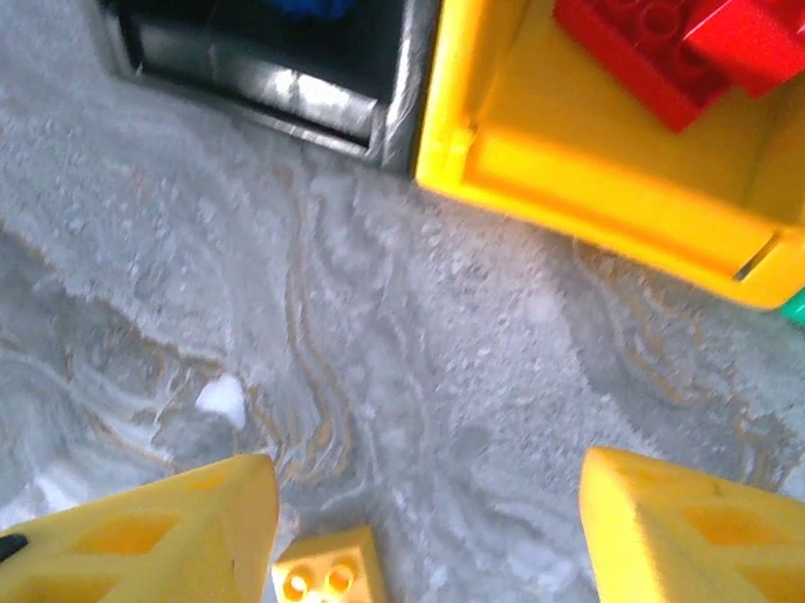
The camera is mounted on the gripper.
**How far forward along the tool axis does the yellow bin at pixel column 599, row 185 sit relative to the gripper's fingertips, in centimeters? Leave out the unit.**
8.5

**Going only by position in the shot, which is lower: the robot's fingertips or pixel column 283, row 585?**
pixel column 283, row 585

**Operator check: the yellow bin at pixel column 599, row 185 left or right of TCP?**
right

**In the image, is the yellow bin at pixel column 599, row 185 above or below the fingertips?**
above

